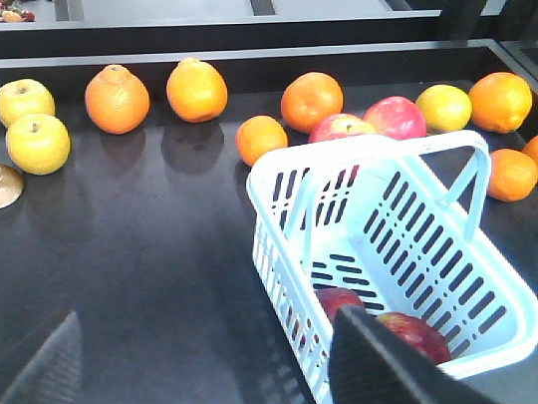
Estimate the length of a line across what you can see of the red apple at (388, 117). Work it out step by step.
True size ≈ 8.1 cm
Endpoints: (363, 117), (423, 117)
Apparent size = 423 - 363 = 60 px
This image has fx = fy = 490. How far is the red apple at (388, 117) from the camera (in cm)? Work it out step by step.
Depth = focal length · true size / apparent size = 490 · 8.1 / 60 = 66.2 cm
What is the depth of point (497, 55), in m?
0.839
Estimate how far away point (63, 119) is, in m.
0.762
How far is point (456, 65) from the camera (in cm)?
87.6
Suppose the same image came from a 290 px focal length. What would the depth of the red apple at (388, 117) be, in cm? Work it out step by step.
Depth = focal length · true size / apparent size = 290 · 8.1 / 60 = 39.1 cm
